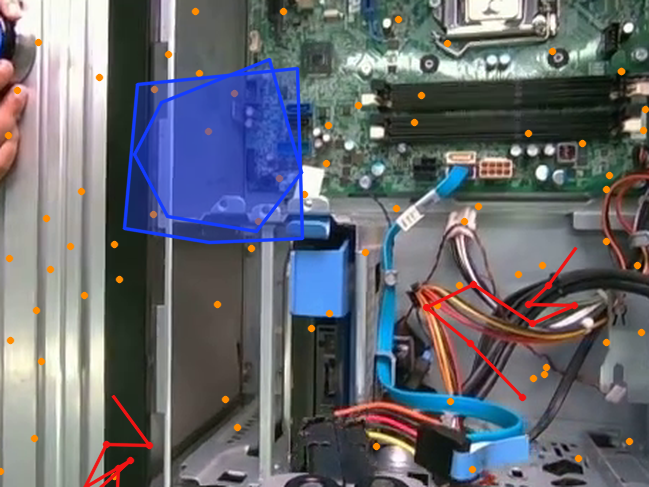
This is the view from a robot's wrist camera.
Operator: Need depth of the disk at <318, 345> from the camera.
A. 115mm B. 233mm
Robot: B. 233mm
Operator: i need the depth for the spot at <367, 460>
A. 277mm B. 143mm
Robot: B. 143mm
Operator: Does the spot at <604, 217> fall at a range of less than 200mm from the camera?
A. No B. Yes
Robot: A. No
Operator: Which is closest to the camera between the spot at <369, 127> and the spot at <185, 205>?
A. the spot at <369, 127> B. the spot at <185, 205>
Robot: B. the spot at <185, 205>
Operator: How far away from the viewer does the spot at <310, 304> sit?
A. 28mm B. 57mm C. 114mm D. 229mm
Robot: D. 229mm
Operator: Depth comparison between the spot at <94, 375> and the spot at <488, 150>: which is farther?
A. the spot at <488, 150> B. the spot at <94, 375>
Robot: B. the spot at <94, 375>
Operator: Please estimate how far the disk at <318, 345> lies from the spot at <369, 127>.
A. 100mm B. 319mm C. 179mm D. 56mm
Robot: C. 179mm
